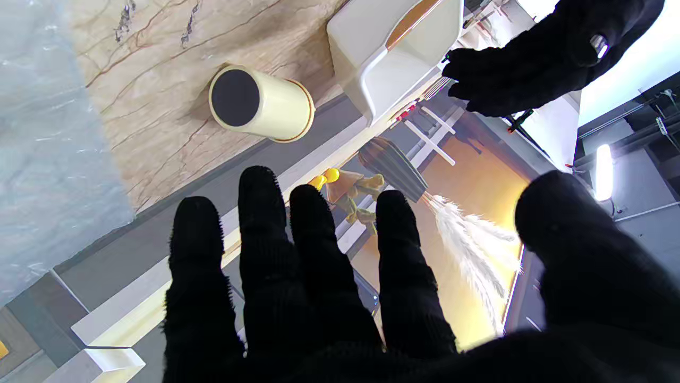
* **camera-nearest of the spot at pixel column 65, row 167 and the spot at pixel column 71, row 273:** The spot at pixel column 65, row 167.
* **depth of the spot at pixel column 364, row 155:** 0.704 meters.
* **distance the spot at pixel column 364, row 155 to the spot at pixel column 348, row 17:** 0.342 meters.
